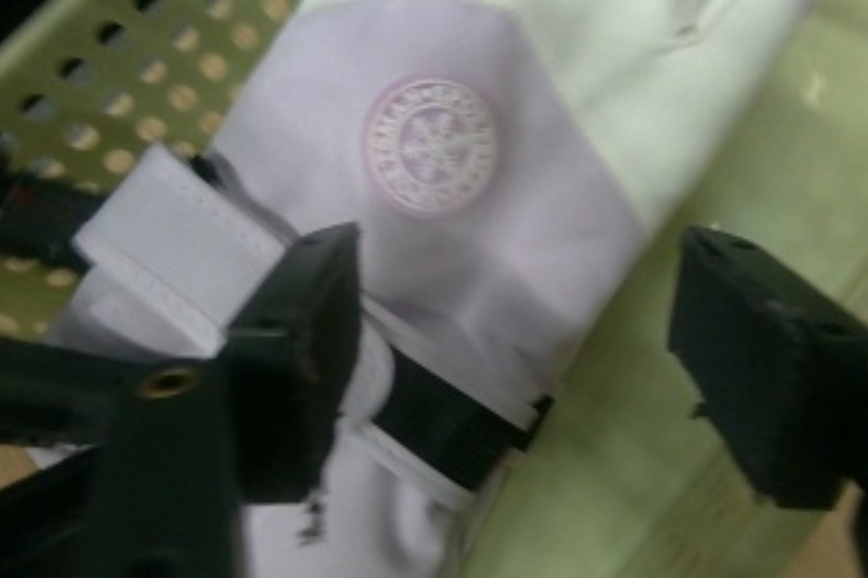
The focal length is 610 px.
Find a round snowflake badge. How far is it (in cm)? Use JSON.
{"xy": [432, 126], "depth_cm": 12.8}
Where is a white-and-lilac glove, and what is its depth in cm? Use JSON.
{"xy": [496, 93], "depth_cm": 12.8}
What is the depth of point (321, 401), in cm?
7.9
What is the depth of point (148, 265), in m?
0.12
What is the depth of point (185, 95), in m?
0.21
